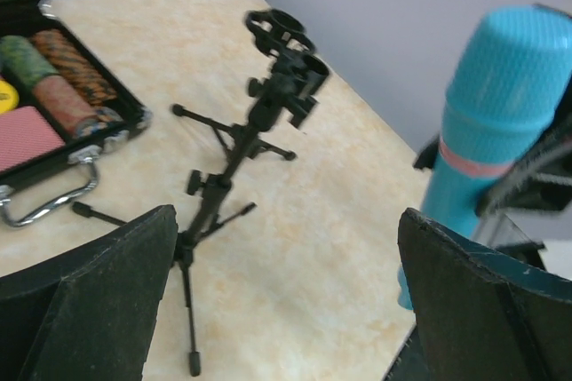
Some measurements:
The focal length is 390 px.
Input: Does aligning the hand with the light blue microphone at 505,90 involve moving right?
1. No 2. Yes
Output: 2.
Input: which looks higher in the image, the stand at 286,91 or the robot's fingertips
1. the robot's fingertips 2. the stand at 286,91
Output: 2.
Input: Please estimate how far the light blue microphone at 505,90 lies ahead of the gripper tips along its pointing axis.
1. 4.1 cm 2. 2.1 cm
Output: 1.
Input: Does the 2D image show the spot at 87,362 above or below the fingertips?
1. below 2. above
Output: 1.
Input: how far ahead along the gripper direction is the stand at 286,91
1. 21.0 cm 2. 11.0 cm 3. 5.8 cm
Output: 2.
